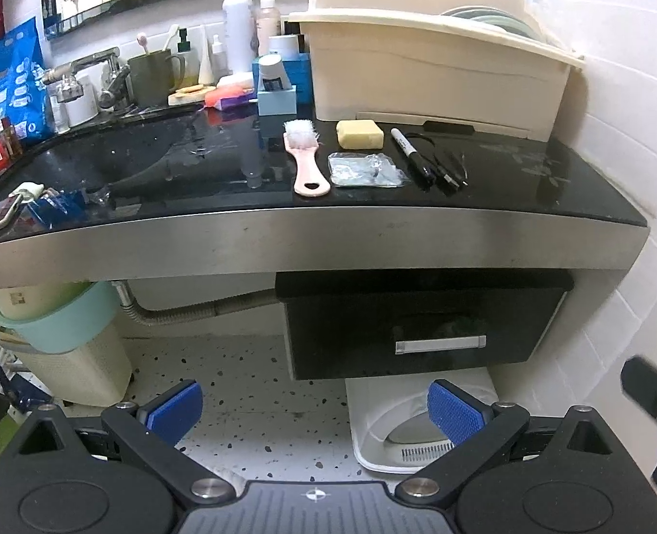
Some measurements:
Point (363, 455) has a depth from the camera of 27.3 in.
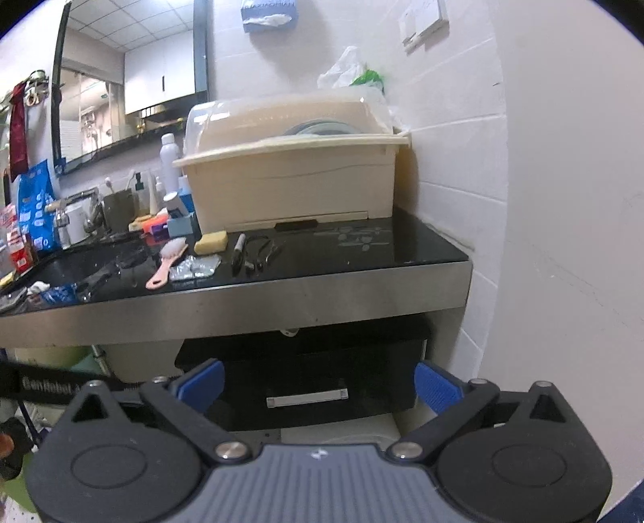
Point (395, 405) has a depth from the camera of 22.1 in.
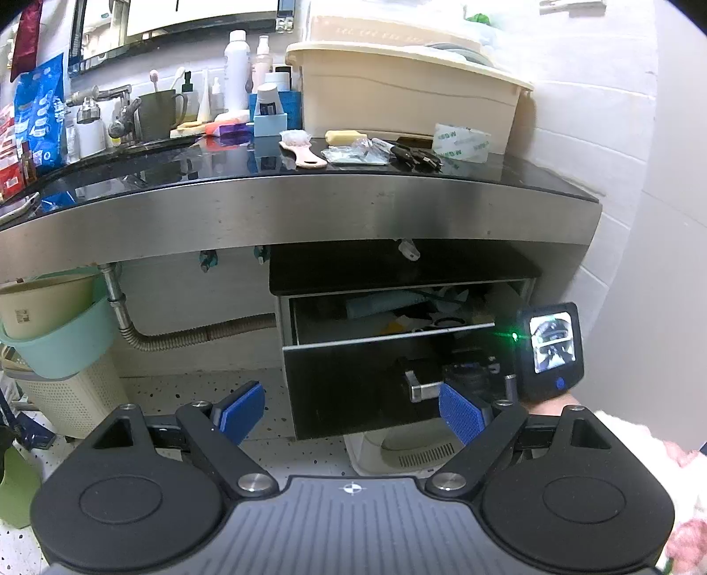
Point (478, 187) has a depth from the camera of 12.5 in.
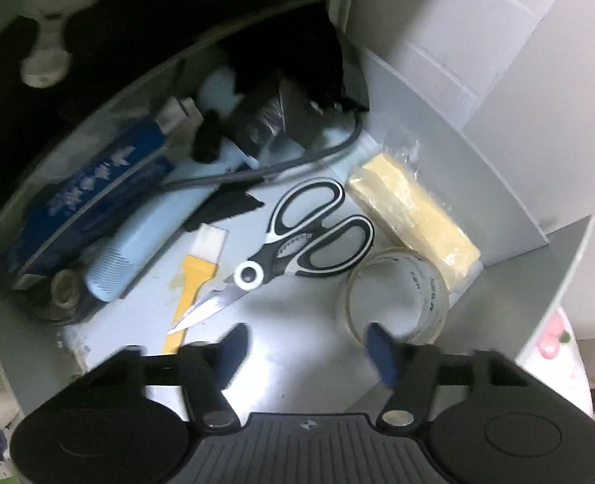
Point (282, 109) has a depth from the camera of 7.9 in.
